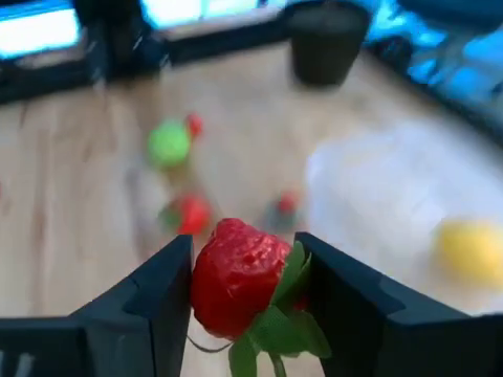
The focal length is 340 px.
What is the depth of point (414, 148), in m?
0.398
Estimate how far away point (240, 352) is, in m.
0.091
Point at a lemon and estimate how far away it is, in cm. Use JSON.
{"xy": [474, 242], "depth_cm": 26.5}
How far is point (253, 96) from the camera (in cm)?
49.5
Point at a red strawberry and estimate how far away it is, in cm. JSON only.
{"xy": [238, 268], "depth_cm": 8.7}
